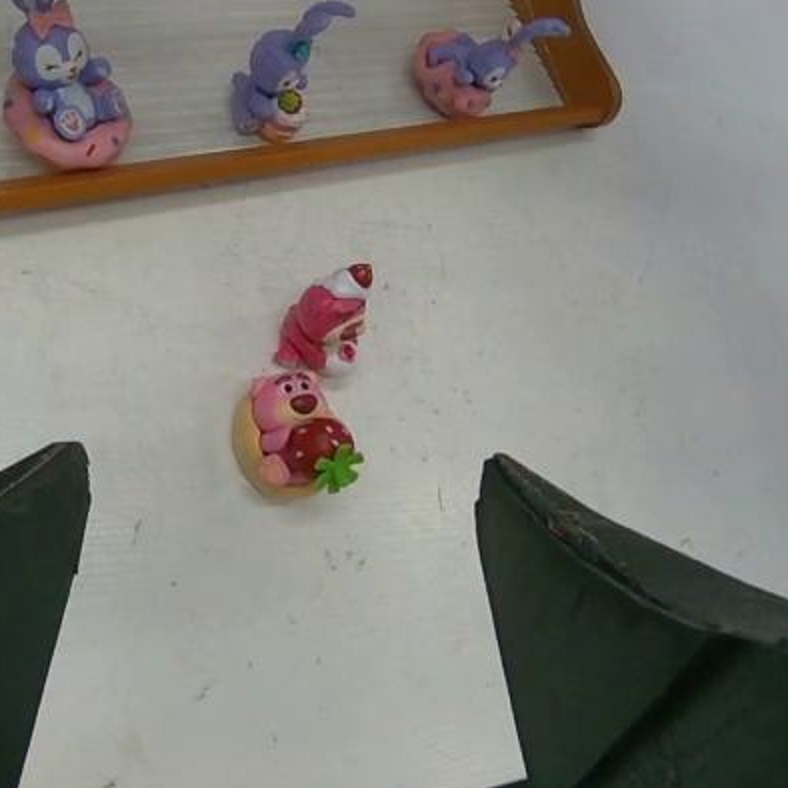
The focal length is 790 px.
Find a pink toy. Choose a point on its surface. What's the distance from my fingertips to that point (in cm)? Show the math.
Where the fingertips would meet: pixel (279, 468), depth ≈ 14.9 cm
Pink toy: pixel (321, 329), depth ≈ 38.4 cm
Forward = object depth - fingertip depth = 38.4 - 14.9 = 23.5 cm
Right of the fingertips ≈ 1.2 cm
Down from the fingertips ≈ -4.1 cm
Distance = √(forward² + right² + down²) = √(23.5² + 1.2² + (-4.1)²) = 23.9 cm
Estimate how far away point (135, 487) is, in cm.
36.3
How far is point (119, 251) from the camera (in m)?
0.400
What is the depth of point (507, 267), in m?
0.506
